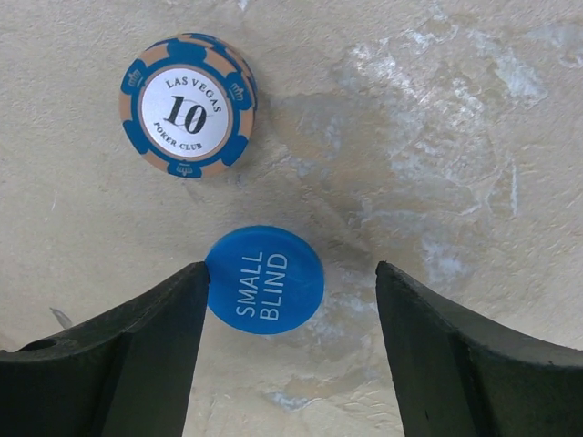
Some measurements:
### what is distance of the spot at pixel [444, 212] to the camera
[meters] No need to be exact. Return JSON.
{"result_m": 0.15}

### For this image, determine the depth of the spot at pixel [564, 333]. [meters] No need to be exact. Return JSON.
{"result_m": 0.17}

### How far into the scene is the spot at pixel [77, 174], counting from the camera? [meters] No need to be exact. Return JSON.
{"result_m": 0.15}

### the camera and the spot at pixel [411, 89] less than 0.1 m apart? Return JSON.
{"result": false}

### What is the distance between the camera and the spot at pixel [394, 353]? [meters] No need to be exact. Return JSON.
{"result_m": 0.12}

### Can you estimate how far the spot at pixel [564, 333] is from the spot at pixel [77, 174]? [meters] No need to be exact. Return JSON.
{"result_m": 0.21}

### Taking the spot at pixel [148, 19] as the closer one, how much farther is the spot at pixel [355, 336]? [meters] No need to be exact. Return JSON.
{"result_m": 0.05}

